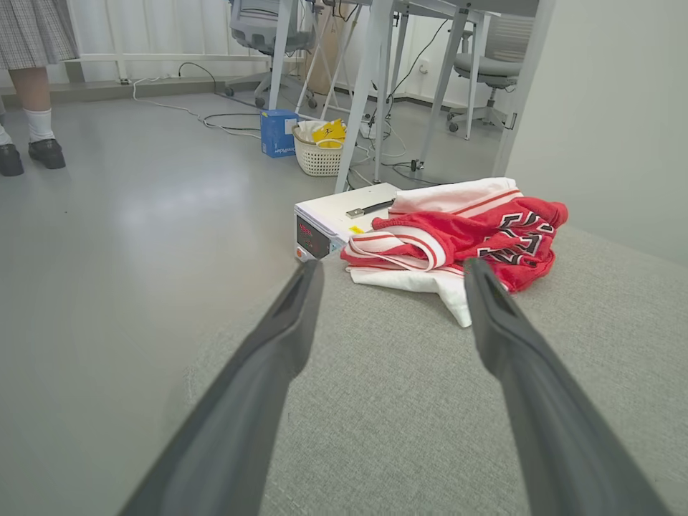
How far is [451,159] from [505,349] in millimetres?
1981

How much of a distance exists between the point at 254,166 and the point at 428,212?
1.384m

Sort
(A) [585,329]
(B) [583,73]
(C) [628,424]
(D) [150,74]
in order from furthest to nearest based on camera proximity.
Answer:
(D) [150,74]
(B) [583,73]
(A) [585,329]
(C) [628,424]

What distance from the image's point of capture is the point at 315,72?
2.550 meters

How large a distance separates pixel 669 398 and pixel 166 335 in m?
0.821

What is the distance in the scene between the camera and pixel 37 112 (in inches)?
49.76

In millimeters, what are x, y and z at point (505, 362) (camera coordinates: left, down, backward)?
(-35, 23, -72)

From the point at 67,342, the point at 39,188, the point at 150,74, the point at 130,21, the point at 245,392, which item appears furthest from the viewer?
the point at 150,74

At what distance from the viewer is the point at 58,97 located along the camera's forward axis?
2.180m

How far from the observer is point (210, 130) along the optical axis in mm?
2032

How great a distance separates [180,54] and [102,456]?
8.969ft

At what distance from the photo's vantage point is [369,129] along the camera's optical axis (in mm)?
2093

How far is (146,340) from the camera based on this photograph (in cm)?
76.4

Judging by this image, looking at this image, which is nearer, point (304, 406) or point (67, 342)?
point (304, 406)

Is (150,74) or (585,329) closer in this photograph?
(585,329)

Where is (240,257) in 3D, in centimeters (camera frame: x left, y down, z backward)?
(29.0, -0.3, -101.9)

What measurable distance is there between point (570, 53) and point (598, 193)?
0.878ft

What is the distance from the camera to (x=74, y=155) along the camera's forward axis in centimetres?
161.2

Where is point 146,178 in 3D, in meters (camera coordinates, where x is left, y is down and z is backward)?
(0.777, -0.318, -1.438)

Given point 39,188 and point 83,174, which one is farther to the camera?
point 83,174

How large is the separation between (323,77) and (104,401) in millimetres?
2480

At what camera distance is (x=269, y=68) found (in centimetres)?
290.7

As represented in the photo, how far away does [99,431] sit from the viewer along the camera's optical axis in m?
0.604
